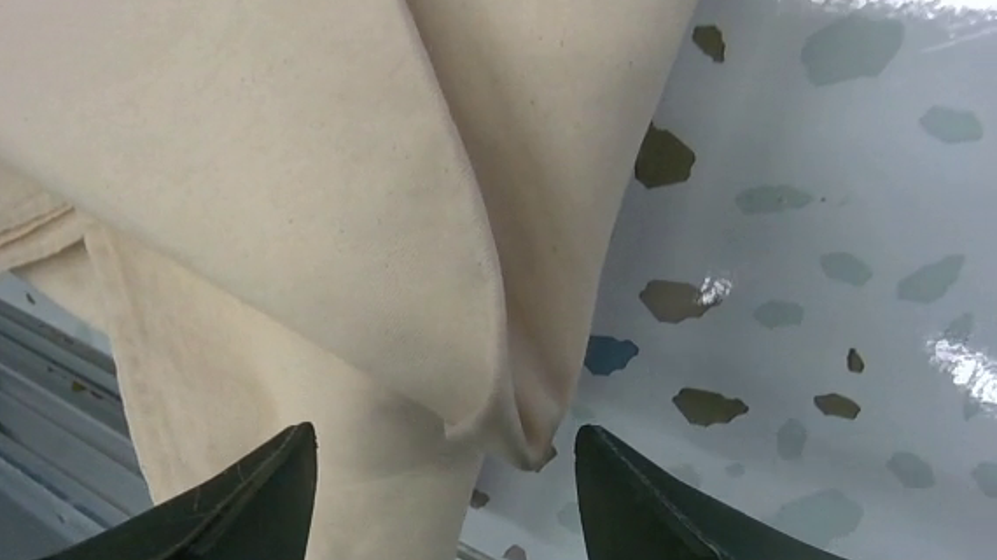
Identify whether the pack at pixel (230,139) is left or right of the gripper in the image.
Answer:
left
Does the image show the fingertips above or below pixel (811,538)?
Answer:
above
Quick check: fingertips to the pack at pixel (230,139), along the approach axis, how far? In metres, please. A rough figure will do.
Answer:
0.05
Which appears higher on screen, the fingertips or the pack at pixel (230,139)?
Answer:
the pack at pixel (230,139)
